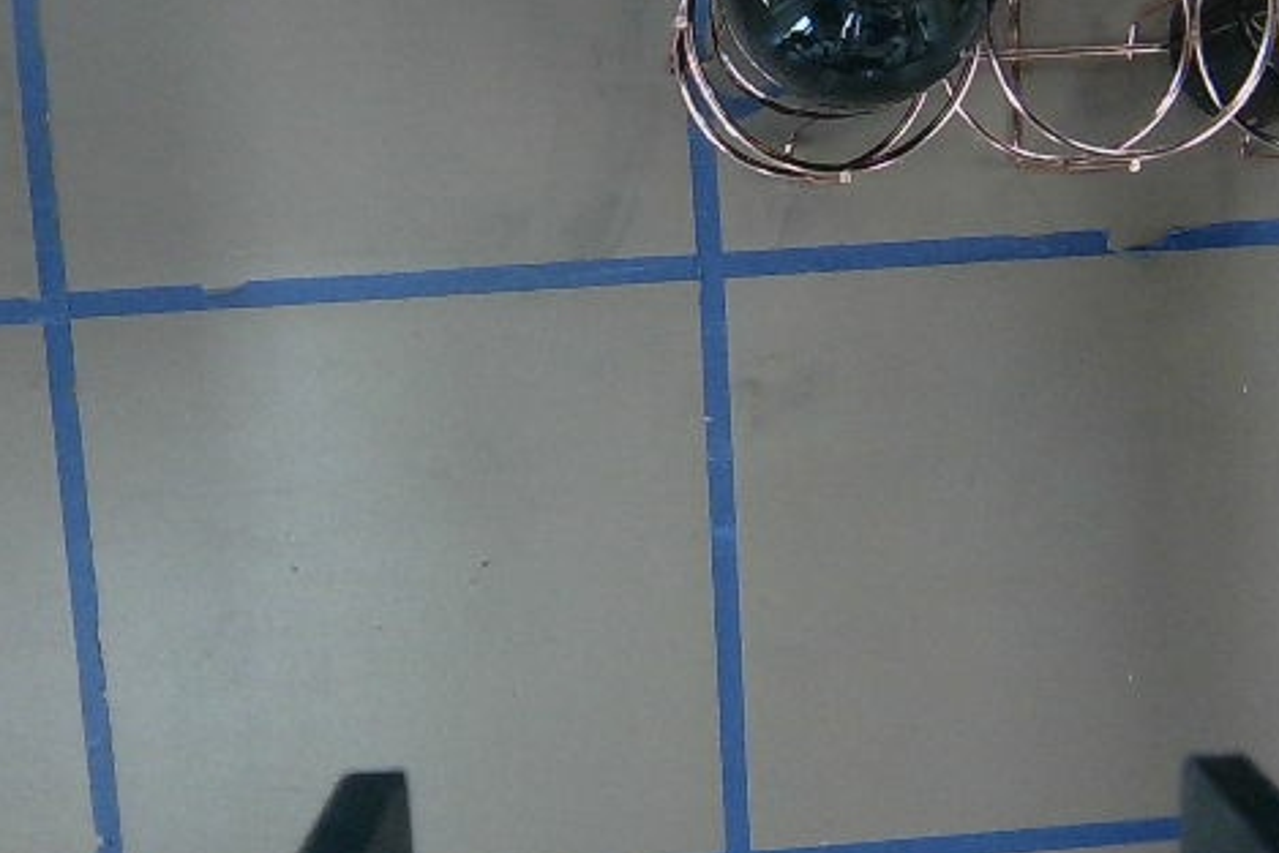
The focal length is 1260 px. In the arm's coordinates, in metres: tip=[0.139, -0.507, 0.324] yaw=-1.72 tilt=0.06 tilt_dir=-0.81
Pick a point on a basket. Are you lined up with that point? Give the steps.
Basket: pixel (1043, 83)
Where the gripper would land: (694, 442)
Error right in the image: about 0.134 m
Error up in the image: about 0.135 m
Image right, in the arm's axes = (cos(yaw), sin(yaw)) = (cos(-1.72), sin(-1.72)) = (-0.149, -0.989)
Image up, in the arm's axes = (-sin(yaw), cos(yaw)) = (0.989, -0.149)
Move = error right * image right + error up * image up = 0.134 * (-0.149, -0.989) + 0.135 * (0.989, -0.149) = (0.114, -0.153) m
Target = tip + move = (0.139, -0.507) + (0.114, -0.153) = (0.253, -0.660) m
Length of the move = sqrt(0.114^2 + (-0.153)^2) = 0.191 m
Lined up (within 0.02 m)? 0.191 >= 0.02, so no
